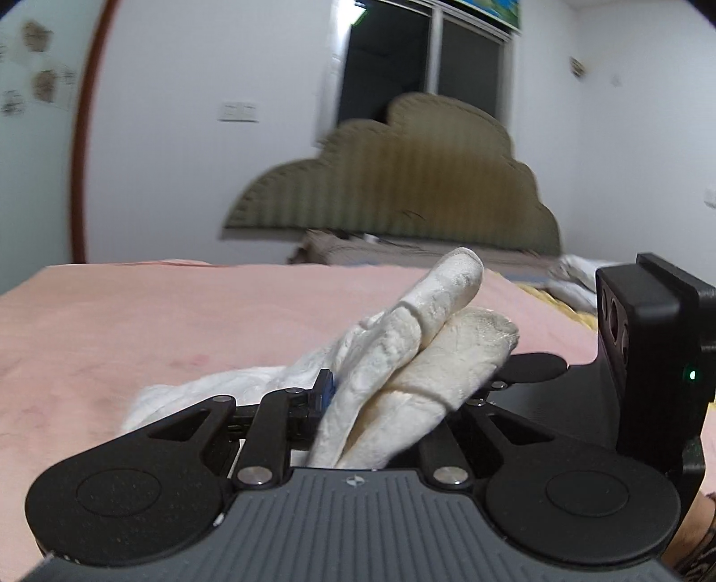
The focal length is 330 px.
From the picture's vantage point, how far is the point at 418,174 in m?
1.555

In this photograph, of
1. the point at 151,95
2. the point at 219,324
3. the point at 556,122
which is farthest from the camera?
the point at 556,122

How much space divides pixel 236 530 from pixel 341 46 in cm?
179.0

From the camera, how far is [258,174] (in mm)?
1388

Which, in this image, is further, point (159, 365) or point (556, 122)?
point (556, 122)

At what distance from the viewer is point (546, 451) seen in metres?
0.060

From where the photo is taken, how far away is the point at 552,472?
2.13 inches

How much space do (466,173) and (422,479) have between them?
183.0 centimetres

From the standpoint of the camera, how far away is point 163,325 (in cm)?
43.1

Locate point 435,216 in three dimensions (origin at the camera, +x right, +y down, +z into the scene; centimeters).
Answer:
(42.7, -43.3, 166.4)

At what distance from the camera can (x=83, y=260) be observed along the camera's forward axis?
3.980 ft

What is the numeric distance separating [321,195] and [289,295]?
98.2 centimetres

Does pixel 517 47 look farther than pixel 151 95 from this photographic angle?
Yes

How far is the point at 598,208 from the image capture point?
1.734m

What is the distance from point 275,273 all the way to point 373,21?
1.553m

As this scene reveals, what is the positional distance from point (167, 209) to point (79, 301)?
3.502 feet

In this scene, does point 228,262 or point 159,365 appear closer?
point 159,365

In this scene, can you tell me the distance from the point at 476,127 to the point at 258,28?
49.31 inches

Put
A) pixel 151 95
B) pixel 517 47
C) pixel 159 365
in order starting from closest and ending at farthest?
pixel 159 365 → pixel 151 95 → pixel 517 47

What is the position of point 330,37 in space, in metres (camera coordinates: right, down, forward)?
(-0.117, -1.281, 1.252)

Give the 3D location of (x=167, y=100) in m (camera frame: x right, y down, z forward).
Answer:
(-0.852, -0.908, 1.141)

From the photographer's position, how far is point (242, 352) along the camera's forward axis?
412mm

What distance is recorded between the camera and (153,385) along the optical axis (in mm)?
307
